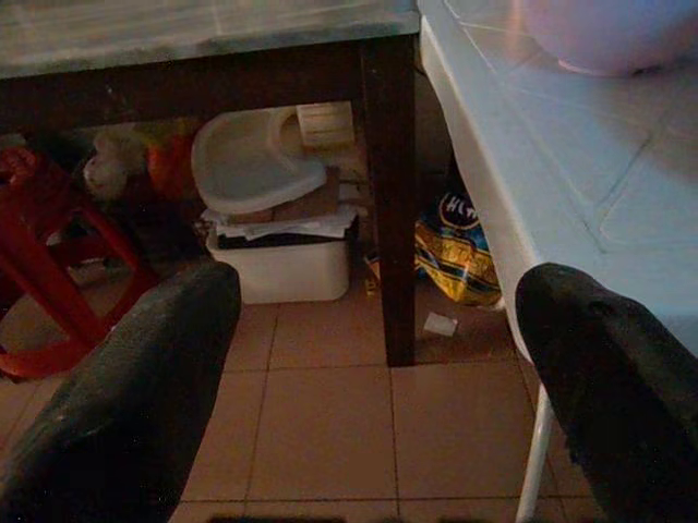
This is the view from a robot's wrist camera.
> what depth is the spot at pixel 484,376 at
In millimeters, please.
893 mm
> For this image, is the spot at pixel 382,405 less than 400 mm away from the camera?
No
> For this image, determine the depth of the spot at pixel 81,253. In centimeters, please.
106.3 cm
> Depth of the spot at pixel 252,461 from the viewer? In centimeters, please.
83.0 cm
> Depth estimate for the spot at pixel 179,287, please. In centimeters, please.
8.3 cm
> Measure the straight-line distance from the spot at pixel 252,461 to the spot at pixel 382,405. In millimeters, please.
263 mm
